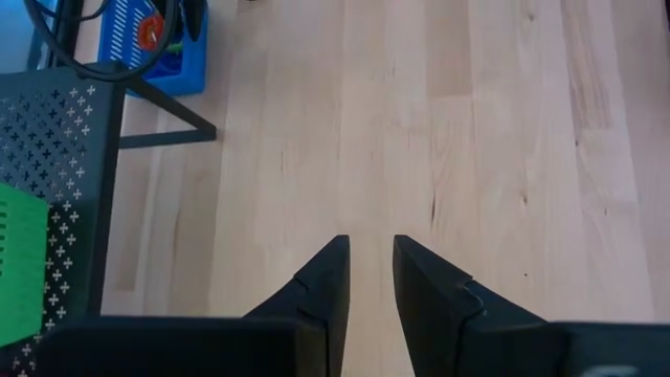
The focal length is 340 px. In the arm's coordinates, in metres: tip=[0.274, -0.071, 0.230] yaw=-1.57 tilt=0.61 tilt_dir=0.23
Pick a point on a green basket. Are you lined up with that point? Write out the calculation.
Green basket: pixel (24, 209)
Going straight down, the gripper lands at: (388, 268)
Error right in the picture ≈ -0.233 m
Error up in the picture ≈ 0.035 m
Picture right, in the arm's axes = (cos(yaw), sin(yaw)) = (cos(-1.57), sin(-1.57)) = (0.001, -1.000)
Picture up, in the arm's axes = (-sin(yaw), cos(yaw)) = (1.000, 0.001)
Move = error right × picture right + error up × picture up = -0.233 × (0.001, -1.000) + 0.035 × (1.000, 0.001) = (0.035, 0.233) m
Target = tip + move = (0.274, -0.071) + (0.035, 0.233) = (0.309, 0.162) m
Length of the move = √(0.035² + 0.233²) = 0.236 m
Lined up (within 0.02 m)? 0.236 ≥ 0.02, so no
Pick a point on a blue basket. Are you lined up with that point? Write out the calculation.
Blue basket: pixel (173, 82)
Going straight down, the gripper lands at: (388, 268)
Error right in the picture ≈ -0.229 m
Error up in the picture ≈ 0.203 m
Picture right, in the arm's axes = (cos(yaw), sin(yaw)) = (cos(-1.57), sin(-1.57)) = (0.001, -1.000)
Picture up, in the arm's axes = (-sin(yaw), cos(yaw)) = (1.000, 0.001)
Move = error right × picture right + error up × picture up = -0.229 × (0.001, -1.000) + 0.203 × (1.000, 0.001) = (0.203, 0.229) m
Target = tip + move = (0.274, -0.071) + (0.203, 0.229) = (0.477, 0.158) m
Length of the move = √(0.203² + 0.229²) = 0.306 m
Lined up (within 0.02 m)? 0.306 ≥ 0.02, so no
